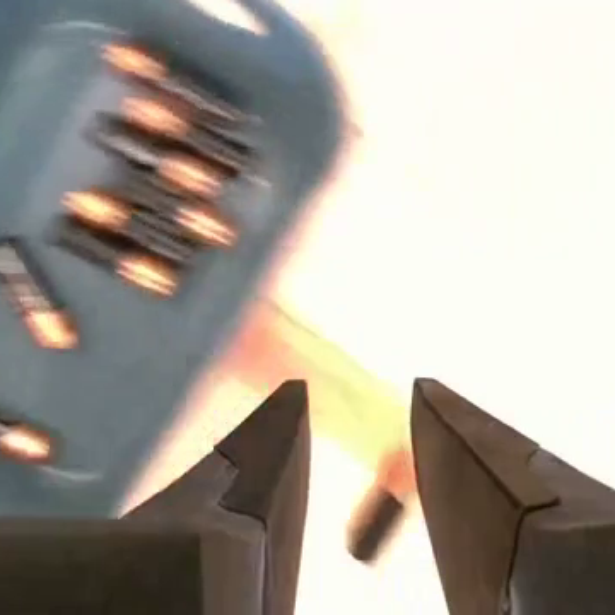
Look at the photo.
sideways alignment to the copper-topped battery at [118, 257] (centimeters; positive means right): -8.2
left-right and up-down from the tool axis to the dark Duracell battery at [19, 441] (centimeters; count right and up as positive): -12.4, -6.9
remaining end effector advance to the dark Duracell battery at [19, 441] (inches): 3.6
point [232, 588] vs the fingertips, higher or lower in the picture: lower
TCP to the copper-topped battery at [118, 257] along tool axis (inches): 4.4
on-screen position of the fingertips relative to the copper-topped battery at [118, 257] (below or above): below
